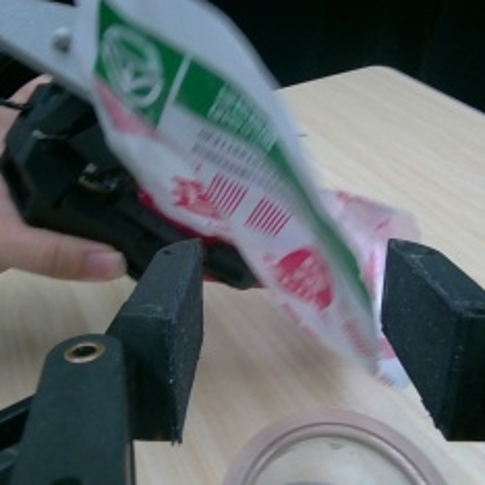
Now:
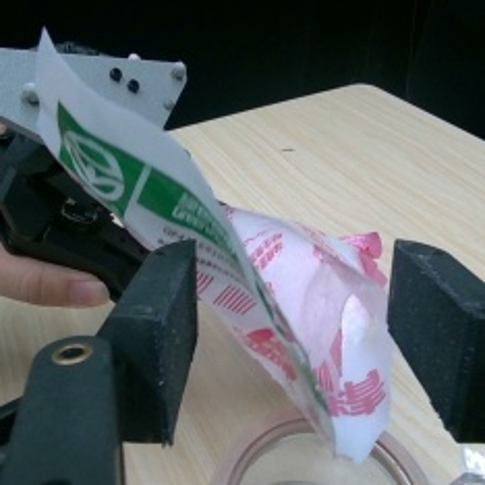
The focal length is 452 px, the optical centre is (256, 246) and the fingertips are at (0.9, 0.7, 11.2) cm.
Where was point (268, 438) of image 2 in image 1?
[283, 442]
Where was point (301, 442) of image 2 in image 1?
[317, 445]
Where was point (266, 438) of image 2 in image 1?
[280, 443]
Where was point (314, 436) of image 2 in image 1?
[329, 439]
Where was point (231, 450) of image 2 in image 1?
[243, 456]
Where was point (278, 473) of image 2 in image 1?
[292, 474]
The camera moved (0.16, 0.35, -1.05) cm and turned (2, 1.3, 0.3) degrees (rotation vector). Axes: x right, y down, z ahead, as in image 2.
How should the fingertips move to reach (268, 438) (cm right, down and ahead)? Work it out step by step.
Match in image 1: (283, 442)
Lens distortion: small
Corrected for the turn = (283, 442) rotated by (-2, -1.3, -0.3) degrees = (274, 461)
Shift in y = 461 - 438 = 23 px
Pixels from centre = 461 - 246 = 215 px
Depth = (focal length · move down - pixels from centre · move ahead) / shift = (452 · 0.35 - 215 · (-1.05)) / 23 = (158.2 - (-225.75)) / 23 = 383.95 / 23 = 16.7 cm
Right of the camera = (x - centre x) · depth / focal length = (268 - 256) · 16.7 / 452 = 0.4 cm
Down from the camera = (y - centre y) · depth / focal length = (438 - 246) · 16.7 / 452 = 7.1 cm
From the fingertips = (right, down, depth) - fingertips = (0.4, 7.1, 16.7) - (0.9, 0.7, 11.2) = (-0.5, 6.4, 5.5) cm
Would the fingertips close on that exact spot? no
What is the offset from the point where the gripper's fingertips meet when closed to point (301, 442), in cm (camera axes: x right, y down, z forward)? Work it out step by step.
Match in image 1: (317, 445)
Lens distortion: small
Corrected for the turn = (317, 445) rotated by (-2, -1.3, -0.3) degrees = (309, 463)
Shift in y = 463 - 442 = 21 px
Pixels from centre = 463 - 246 = 217 px
Depth = (focal length · move down - pixels from centre · move ahead) / shift = (452 · 0.35 - 217 · (-1.05)) / 21 = (158.2 - (-227.85)) / 21 = 386.05 / 21 = 18.4 cm
Right of the camera = (x - centre x) · depth / focal length = (301 - 256) · 18.4 / 452 = 1.8 cm
Down from the camera = (y - centre y) · depth / focal length = (442 - 246) · 18.4 / 452 = 8.0 cm
From the fingertips = (right, down, depth) - fingertips = (1.8, 8.0, 18.4) - (0.9, 0.7, 11.2) = (0.9, 7.3, 7.2) cm
Would the fingertips close on that exact spot? no
